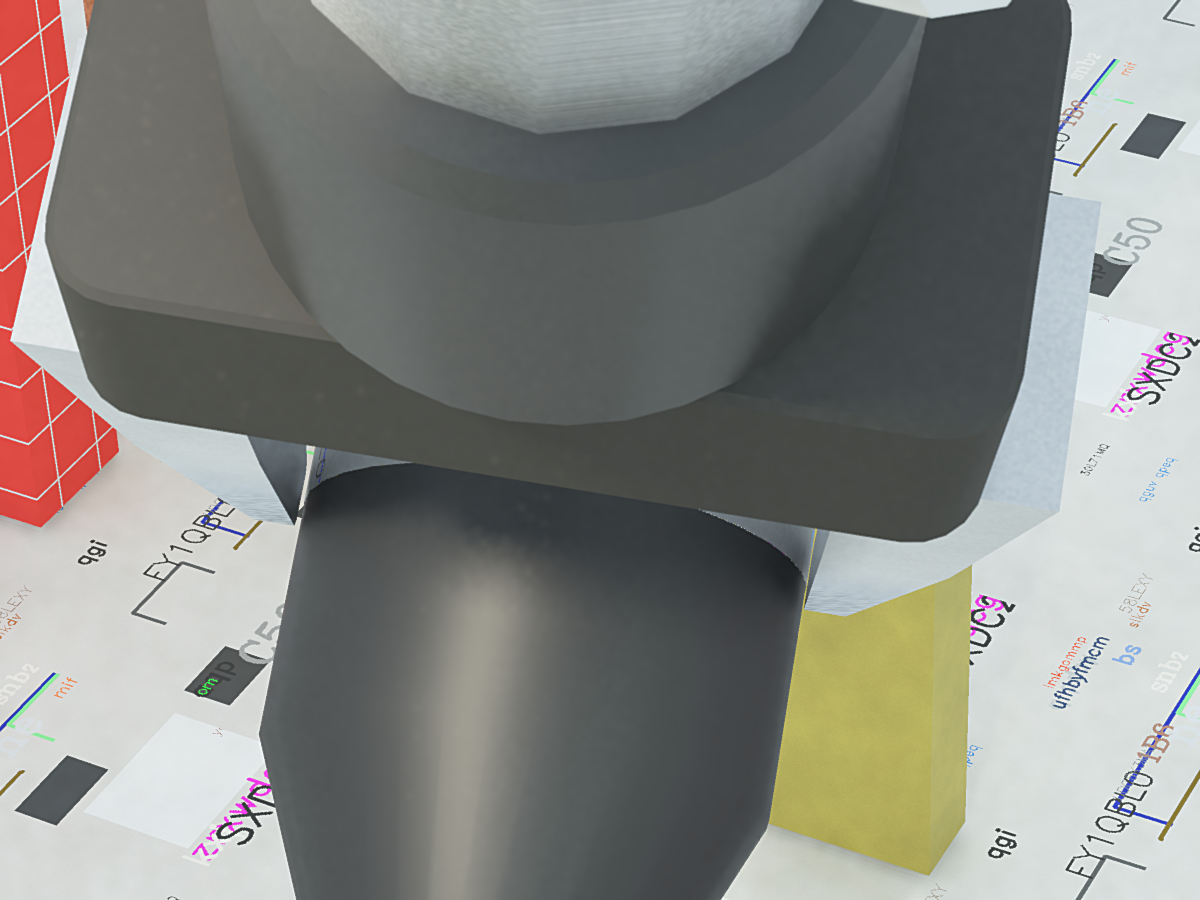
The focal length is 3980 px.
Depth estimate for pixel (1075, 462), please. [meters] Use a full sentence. The camera sees pixel (1075, 462) at a depth of 2.18 metres.
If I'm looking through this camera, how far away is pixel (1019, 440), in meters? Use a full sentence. The scene depth at pixel (1019, 440) is 0.48 metres.
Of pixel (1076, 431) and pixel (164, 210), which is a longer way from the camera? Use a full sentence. Of the pair pixel (1076, 431) and pixel (164, 210), the one farther out is pixel (1076, 431).
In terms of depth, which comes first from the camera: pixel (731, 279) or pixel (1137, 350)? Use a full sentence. Of pixel (731, 279) and pixel (1137, 350), the shallower in depth is pixel (731, 279).
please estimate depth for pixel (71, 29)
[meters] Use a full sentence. Pixel (71, 29) has a depth from the camera of 2.59 metres.
